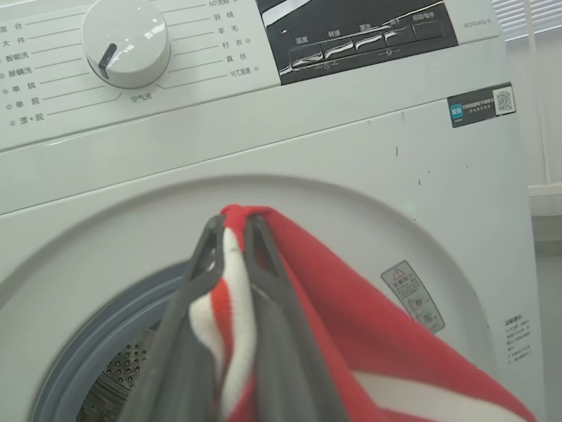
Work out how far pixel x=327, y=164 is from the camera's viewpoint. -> The depth is 27.3 cm.
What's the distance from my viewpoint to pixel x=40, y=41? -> It's roughly 21.4 cm from the lens.
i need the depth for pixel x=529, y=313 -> Estimated at 35.3 cm.
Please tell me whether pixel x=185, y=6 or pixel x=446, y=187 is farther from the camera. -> That's pixel x=446, y=187.
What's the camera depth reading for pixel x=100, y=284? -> 25.2 cm or so.
